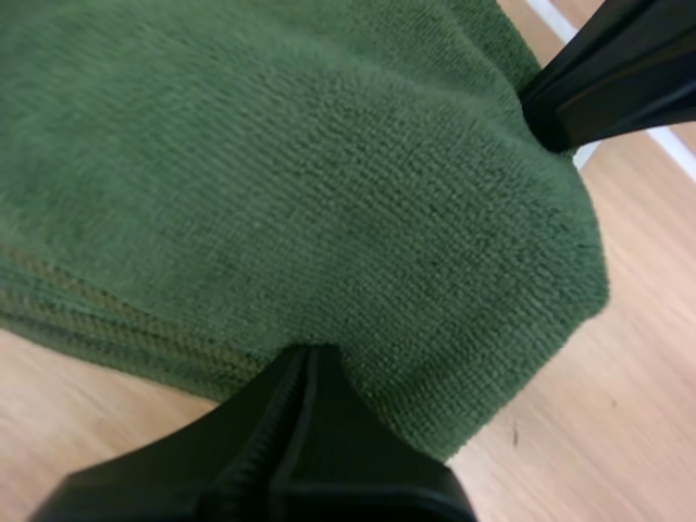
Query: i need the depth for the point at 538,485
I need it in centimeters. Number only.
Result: 13.9
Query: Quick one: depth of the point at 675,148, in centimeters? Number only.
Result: 19.7
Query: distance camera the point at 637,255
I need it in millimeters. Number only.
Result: 175
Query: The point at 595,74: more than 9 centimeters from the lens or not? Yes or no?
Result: Yes
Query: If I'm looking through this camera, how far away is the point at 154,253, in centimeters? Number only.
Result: 11.4
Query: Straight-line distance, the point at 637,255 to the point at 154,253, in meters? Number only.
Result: 0.182
